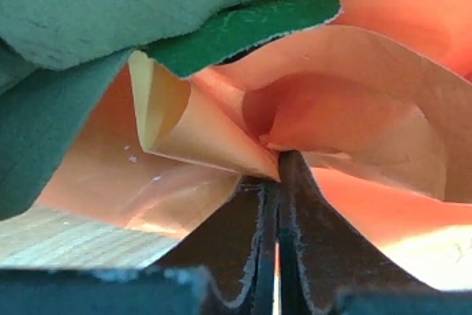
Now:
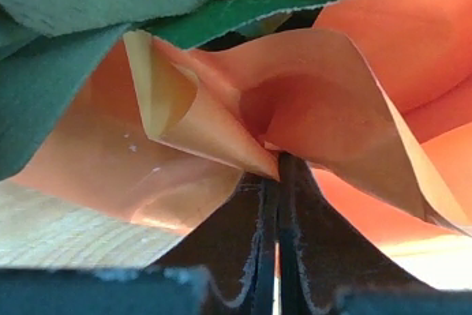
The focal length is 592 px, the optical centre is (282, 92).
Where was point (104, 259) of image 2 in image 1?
hidden
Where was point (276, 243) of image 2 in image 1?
on the gripper
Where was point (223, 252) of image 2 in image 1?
on the gripper
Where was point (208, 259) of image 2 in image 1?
on the gripper
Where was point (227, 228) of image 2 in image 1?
on the gripper
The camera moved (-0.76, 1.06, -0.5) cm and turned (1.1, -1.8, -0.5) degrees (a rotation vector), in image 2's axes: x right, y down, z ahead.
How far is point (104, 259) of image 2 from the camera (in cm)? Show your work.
In image 1: hidden, so can't triangulate
Depth: about 13.8 cm
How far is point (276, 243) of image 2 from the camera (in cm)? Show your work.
In image 1: it moves with the camera, so can't triangulate
Depth: about 9.6 cm
